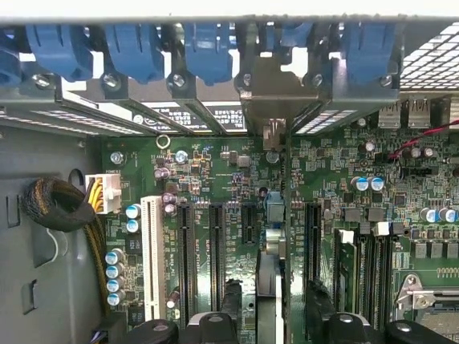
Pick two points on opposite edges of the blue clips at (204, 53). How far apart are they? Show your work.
Actual size ≈ 1.1 cm
Opposite edges: (185, 55), (228, 52)
Size in pixels = √((228 − 185)² + (55 − 52)²) = 43 px
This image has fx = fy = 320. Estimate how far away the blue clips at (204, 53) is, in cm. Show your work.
Distance from the camera = focal length × actual size ÷ size in pixels = 320 × 1.1 ÷ 43 = 8.2 cm
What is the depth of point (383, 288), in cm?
20.8
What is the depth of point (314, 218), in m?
0.204
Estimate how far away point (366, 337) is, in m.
0.095
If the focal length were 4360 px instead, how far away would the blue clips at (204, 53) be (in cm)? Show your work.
Distance from the camera = focal length × actual size ÷ size in pixels = 4360 × 1.1 ÷ 43 = 111.5 cm
